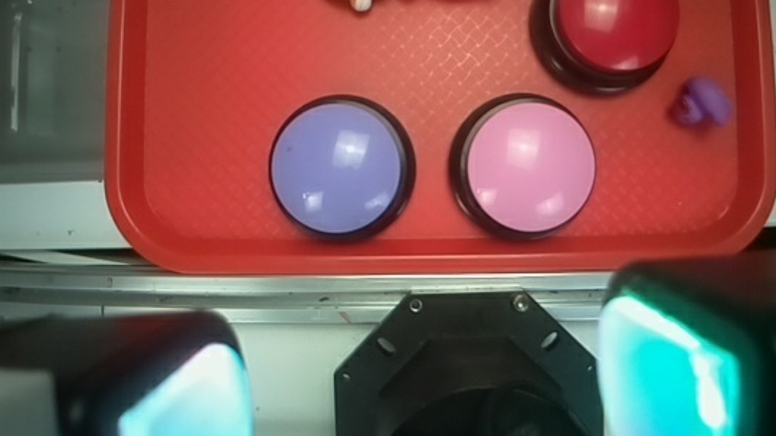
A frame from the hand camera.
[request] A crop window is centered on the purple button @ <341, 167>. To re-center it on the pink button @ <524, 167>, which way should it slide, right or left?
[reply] right
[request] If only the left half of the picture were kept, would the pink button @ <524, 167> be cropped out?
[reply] yes
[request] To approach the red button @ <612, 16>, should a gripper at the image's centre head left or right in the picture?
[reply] right
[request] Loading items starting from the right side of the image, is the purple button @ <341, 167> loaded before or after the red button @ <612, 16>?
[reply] after
